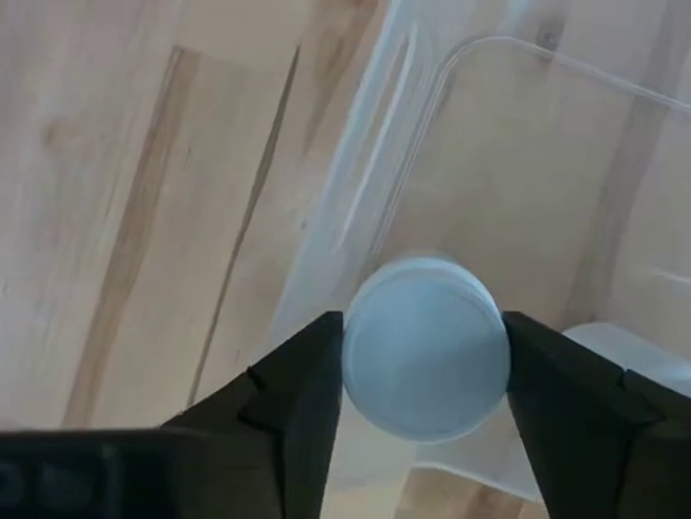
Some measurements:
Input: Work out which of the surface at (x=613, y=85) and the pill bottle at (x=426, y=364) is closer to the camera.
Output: the pill bottle at (x=426, y=364)
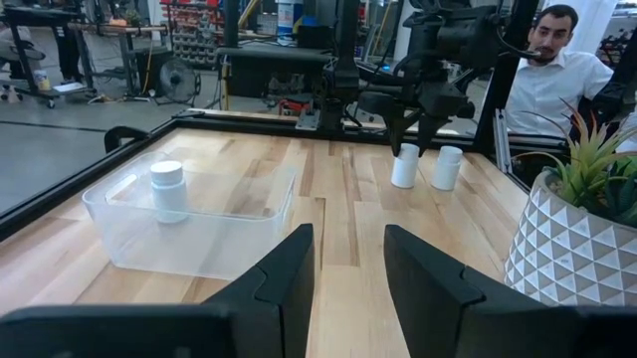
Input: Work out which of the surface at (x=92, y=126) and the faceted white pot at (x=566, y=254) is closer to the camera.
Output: the faceted white pot at (x=566, y=254)
